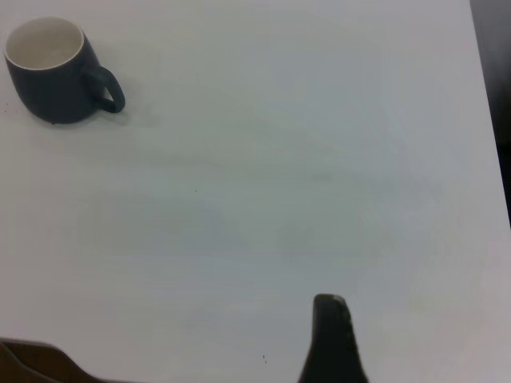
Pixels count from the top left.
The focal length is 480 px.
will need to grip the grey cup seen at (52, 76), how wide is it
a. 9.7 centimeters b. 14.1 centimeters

a. 9.7 centimeters

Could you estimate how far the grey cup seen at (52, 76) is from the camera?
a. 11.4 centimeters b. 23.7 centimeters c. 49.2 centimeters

c. 49.2 centimeters

